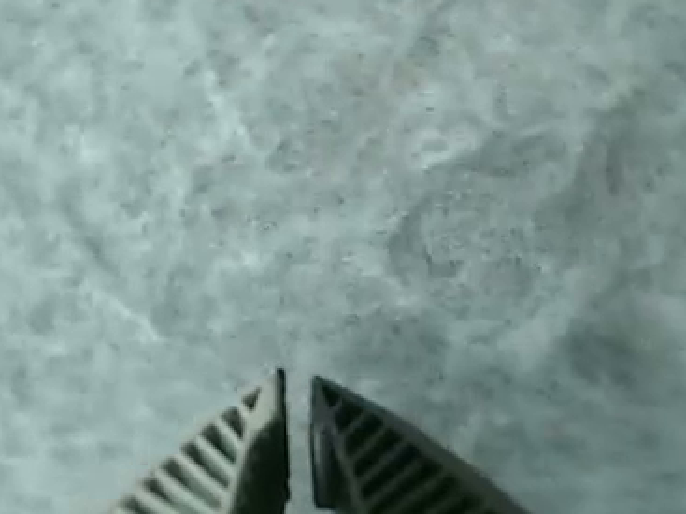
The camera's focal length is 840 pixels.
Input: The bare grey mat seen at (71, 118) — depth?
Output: 173 mm
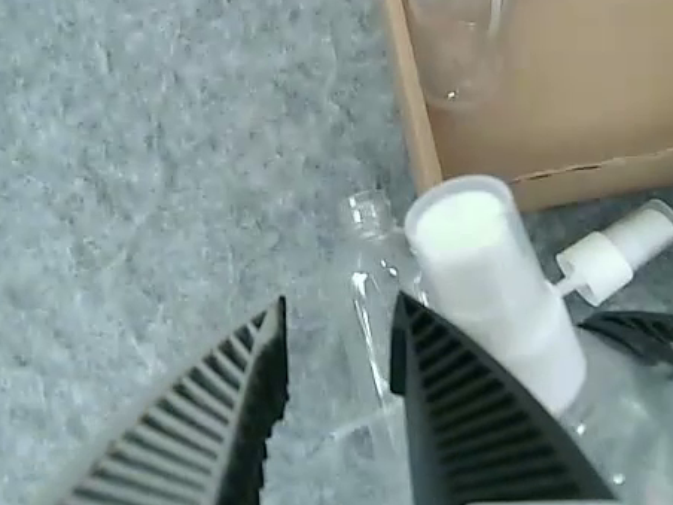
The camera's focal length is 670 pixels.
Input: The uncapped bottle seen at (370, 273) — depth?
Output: 309 mm
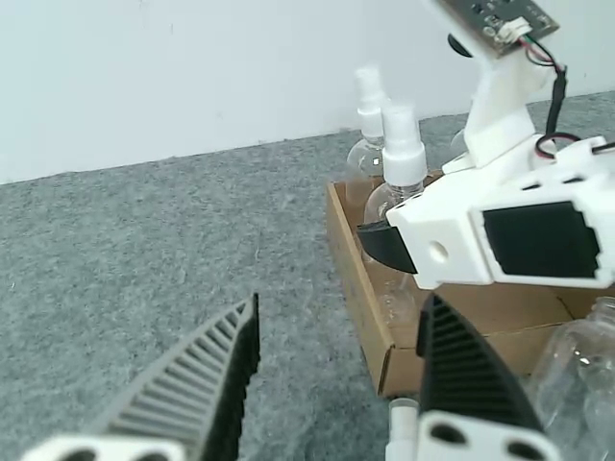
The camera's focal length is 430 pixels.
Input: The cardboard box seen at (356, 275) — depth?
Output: 302 mm
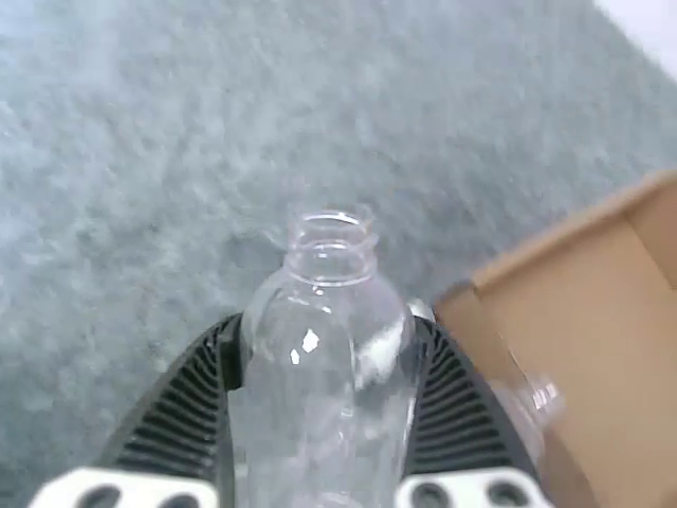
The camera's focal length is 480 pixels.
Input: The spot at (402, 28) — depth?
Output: 411 mm
